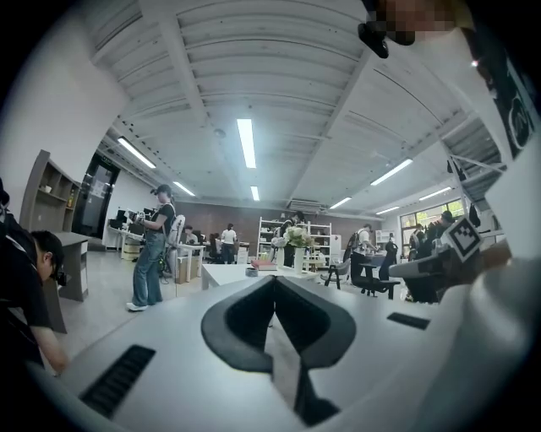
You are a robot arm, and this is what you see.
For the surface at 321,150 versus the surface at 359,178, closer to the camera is the surface at 321,150.
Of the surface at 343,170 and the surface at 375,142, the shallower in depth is the surface at 375,142.
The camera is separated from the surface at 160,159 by 2.78 meters.
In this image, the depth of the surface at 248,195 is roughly 4.98 meters.
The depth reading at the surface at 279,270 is 1.08 meters.
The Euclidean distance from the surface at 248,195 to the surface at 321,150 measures 3.38 meters.
